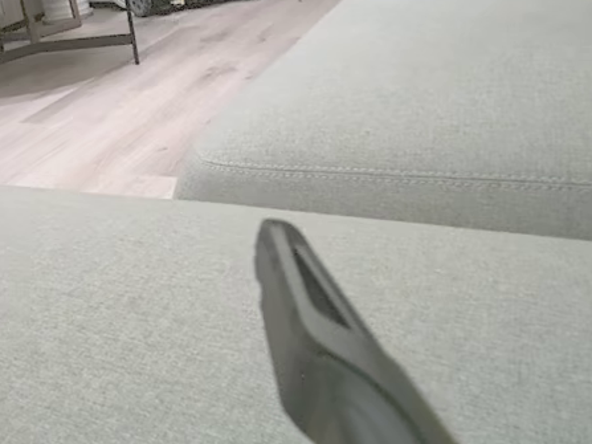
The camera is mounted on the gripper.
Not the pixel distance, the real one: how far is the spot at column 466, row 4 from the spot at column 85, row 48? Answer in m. Approximately 1.850 m.
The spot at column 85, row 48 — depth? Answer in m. Approximately 2.439 m.
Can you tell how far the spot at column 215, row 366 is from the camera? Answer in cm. Approximately 29.4 cm.
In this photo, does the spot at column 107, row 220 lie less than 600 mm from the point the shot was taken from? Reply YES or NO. YES.
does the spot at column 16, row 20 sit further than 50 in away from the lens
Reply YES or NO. YES.
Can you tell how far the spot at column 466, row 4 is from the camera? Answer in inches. Approximately 37.5 in.
